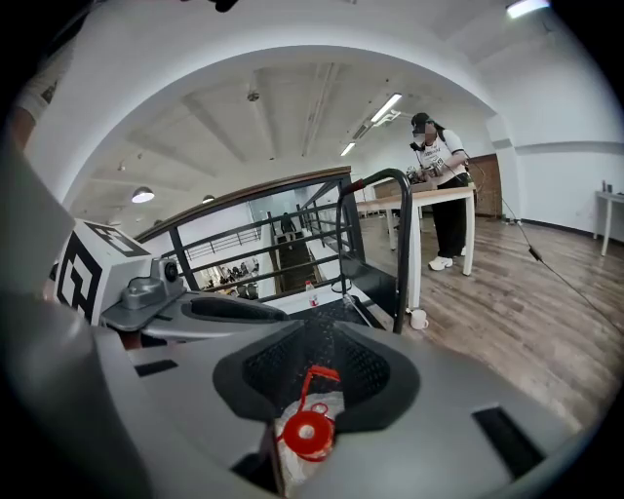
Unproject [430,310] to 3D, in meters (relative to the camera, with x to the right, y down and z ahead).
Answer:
(0.790, 0.395, 0.803)

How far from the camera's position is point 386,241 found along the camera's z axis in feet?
8.40

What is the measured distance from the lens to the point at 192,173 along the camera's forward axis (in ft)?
14.94

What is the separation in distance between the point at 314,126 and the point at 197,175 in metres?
5.09

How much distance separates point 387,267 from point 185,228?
8.57 m

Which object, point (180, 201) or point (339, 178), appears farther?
point (180, 201)

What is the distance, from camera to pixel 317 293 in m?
1.23

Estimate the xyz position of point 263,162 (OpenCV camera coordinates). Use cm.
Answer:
(-217.9, -395.3, 572.8)

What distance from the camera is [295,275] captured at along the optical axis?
18.694ft

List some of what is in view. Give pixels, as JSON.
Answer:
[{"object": "cap", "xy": [306, 435]}, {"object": "red handle", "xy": [330, 372]}, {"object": "person", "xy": [450, 226]}]

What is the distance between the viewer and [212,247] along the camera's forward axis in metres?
6.34

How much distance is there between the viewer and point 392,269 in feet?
4.94

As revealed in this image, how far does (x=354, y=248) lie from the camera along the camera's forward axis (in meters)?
1.05

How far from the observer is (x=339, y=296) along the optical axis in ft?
3.64

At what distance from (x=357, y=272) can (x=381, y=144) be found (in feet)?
21.30

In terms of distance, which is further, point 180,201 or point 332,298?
point 180,201

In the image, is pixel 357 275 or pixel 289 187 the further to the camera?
pixel 289 187

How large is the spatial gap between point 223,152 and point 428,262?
21.350 feet
